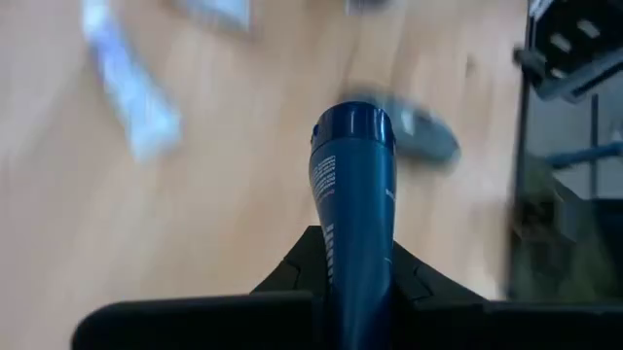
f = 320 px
the depth at the surface at (395, 260), in centimeters?

It's 7.5 centimeters away.

ok so the surface at (373, 68) and the surface at (193, 230), which one is further away from the camera in this shot

That would be the surface at (373, 68).

What depth would a depth sensor at the camera report for the surface at (220, 124), in centimeters?

Depth: 24.9 centimeters.

Tell me how far into the scene the surface at (425, 156) sits, measured from the camera. Measure in centimeters.

Roughly 27.6 centimeters from the viewpoint.

Compare the surface at (361, 286) with the surface at (300, 52): which one is closer to the camera?

The surface at (361, 286) is in front.

Measure how far the surface at (220, 124) and the surface at (193, 230) are from each other. Measure in centimeters.

Estimated: 8.4 centimeters.

